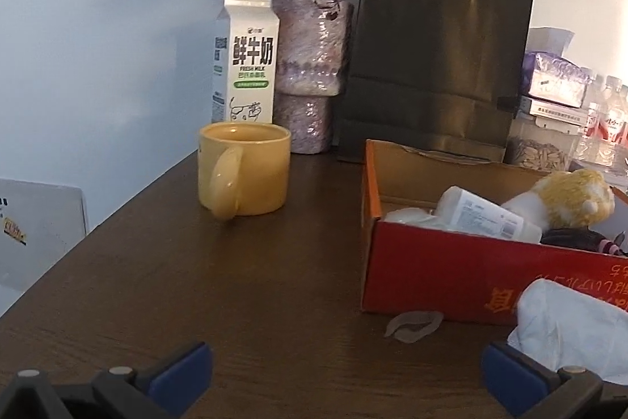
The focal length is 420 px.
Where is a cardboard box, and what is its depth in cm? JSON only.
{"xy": [468, 277], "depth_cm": 27.4}
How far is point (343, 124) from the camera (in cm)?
61.9
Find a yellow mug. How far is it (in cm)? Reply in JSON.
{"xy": [244, 159], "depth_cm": 38.2}
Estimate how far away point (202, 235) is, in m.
0.367
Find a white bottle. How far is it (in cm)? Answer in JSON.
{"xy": [462, 211], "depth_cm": 31.8}
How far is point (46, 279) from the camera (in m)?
0.269
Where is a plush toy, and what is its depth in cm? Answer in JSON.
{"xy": [578, 198], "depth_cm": 34.0}
